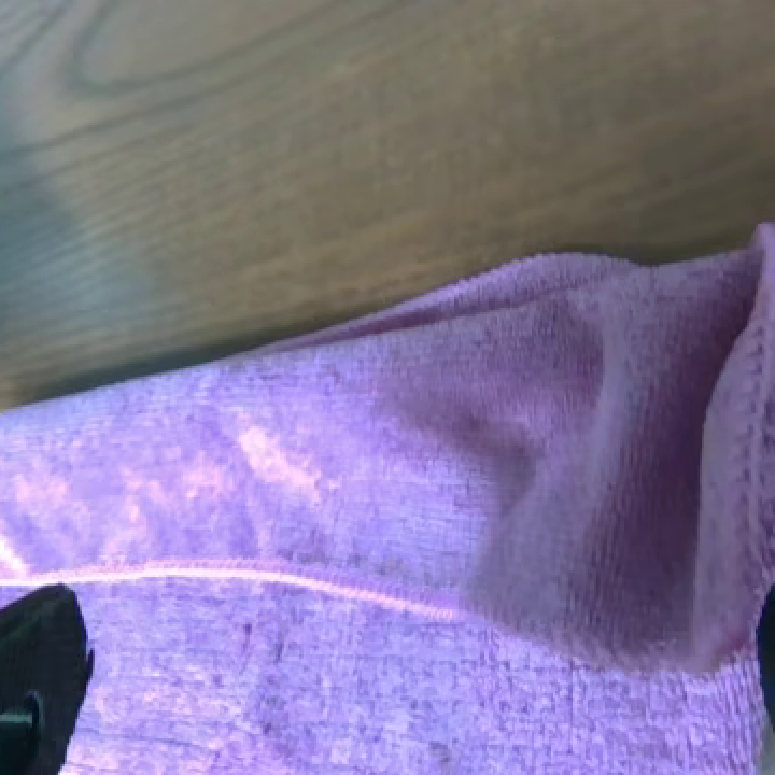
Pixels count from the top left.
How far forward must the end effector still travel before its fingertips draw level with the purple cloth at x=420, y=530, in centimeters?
5.7 cm

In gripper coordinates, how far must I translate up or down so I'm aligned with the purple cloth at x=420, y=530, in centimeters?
2.4 cm down

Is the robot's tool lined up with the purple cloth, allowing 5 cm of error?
yes

